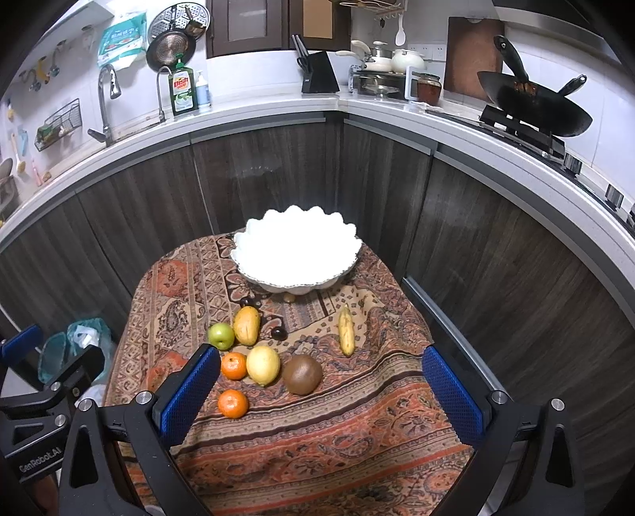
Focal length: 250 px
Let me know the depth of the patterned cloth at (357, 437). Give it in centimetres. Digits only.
30.2
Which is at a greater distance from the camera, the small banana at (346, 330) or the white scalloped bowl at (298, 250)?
white scalloped bowl
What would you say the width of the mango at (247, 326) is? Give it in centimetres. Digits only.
5.0
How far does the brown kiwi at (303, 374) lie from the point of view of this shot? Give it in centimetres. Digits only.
33.4
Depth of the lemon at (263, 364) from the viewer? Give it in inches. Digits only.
13.5
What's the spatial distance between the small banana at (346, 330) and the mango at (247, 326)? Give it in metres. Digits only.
0.173
